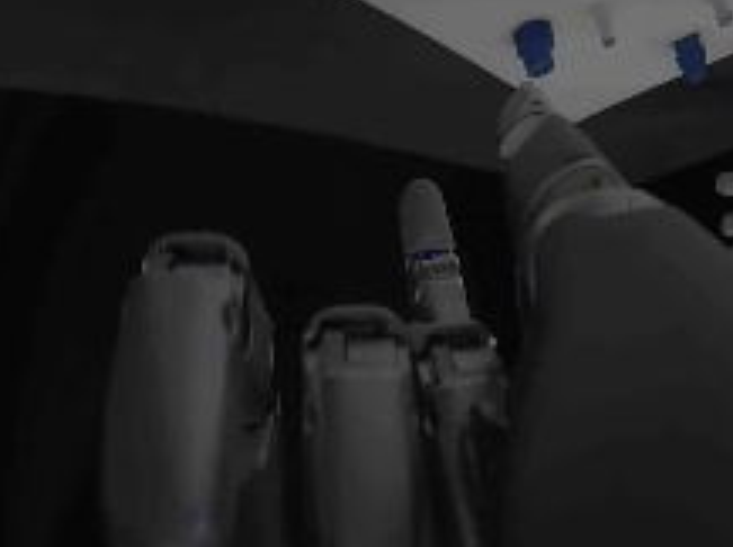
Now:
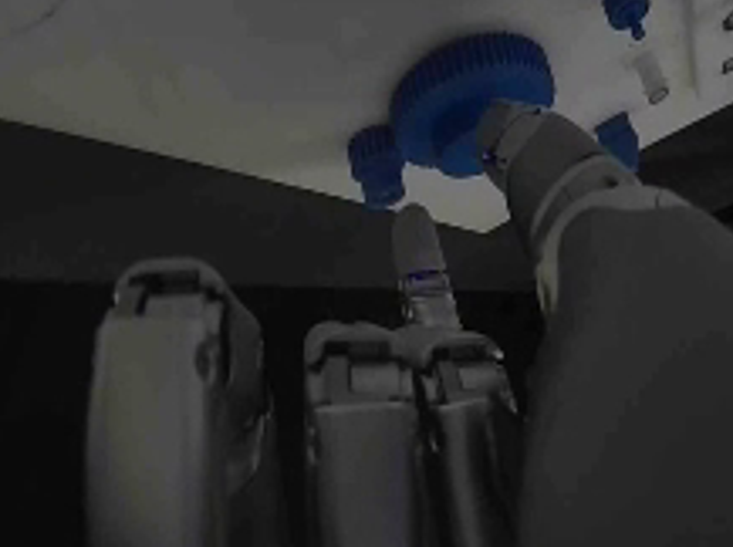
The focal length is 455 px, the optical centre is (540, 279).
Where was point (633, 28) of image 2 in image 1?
out of view
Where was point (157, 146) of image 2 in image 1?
[391, 11]
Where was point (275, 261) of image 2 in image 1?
[417, 124]
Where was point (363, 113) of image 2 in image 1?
[531, 8]
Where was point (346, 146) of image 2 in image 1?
[510, 31]
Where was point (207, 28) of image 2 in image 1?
out of view
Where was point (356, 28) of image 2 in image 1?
out of view
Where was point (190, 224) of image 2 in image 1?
[376, 79]
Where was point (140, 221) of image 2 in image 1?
[342, 71]
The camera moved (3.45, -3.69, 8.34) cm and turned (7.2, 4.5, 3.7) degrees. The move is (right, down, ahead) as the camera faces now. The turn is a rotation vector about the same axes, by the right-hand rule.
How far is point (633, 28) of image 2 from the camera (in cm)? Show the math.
Same point in image 1: out of view, so can't triangulate
Depth ≈ 13.0 cm
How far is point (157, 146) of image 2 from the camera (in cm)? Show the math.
Same point in image 1: (391, 11)
Lens distortion: too large to triangulate
Depth ≈ 11.5 cm
